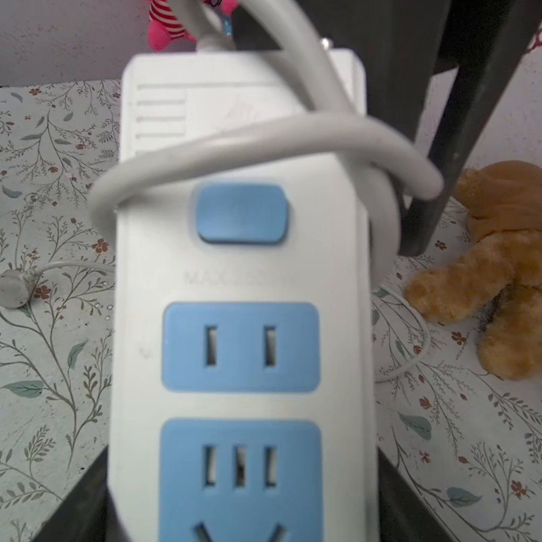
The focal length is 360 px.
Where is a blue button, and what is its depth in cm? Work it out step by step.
Position in the image: (240, 214)
Edge pixels: (194, 214), (289, 214)
Apparent span = 289 - 194 = 95 px
Physical span ~ 2.0 cm
Distance = focal length * physical span / apparent span = 360 * 2.0 / 95 = 7.6 cm
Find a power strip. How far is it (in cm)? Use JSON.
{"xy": [238, 280], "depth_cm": 7.4}
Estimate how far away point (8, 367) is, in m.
0.322
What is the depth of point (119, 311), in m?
0.074
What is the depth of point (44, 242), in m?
0.409
